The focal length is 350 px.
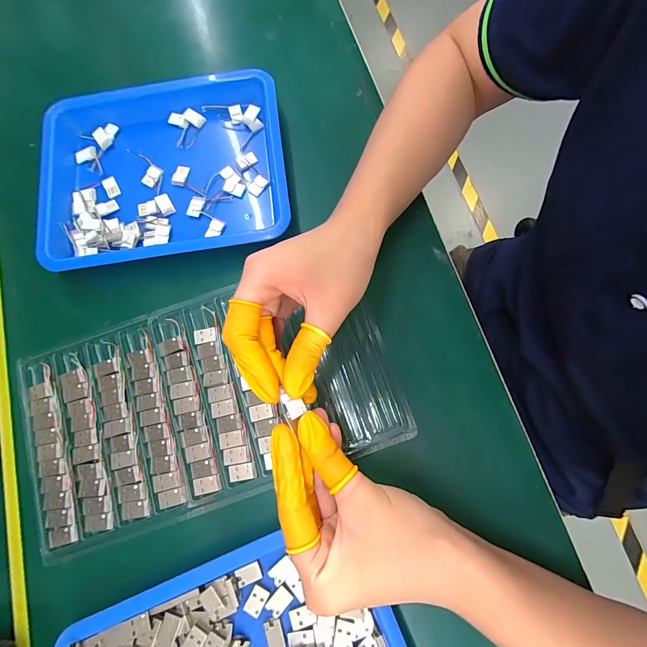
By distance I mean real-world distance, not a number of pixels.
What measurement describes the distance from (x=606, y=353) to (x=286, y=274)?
22.9 centimetres

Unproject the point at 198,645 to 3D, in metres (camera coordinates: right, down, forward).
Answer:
(-0.083, 0.215, 0.232)

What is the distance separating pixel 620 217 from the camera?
0.675 ft

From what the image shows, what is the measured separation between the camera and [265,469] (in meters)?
0.261

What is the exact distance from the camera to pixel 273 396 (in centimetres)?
19.5

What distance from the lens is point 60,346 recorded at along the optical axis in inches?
11.56

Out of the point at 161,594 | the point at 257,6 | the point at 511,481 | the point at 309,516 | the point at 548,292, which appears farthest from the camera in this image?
the point at 257,6

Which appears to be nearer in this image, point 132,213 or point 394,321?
point 394,321

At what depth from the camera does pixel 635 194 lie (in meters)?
0.191

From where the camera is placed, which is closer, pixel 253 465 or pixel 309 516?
pixel 309 516

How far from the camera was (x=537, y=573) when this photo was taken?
0.659 ft

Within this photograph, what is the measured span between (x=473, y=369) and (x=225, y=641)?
0.261m

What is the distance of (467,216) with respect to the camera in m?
1.082

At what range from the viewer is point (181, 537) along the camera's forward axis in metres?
0.259

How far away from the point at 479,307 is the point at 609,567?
1.030 meters

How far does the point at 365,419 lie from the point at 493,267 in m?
0.278

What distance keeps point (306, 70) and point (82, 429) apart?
1.266 feet

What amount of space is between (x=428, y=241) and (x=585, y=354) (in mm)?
150

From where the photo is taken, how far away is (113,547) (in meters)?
0.259

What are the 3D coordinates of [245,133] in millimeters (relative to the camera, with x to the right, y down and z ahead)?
(-75, -184, 337)

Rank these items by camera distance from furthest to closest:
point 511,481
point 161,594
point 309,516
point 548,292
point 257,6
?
point 257,6, point 548,292, point 511,481, point 161,594, point 309,516

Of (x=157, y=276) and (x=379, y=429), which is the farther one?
(x=157, y=276)

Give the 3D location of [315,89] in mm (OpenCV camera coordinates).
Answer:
(-8, -232, 344)
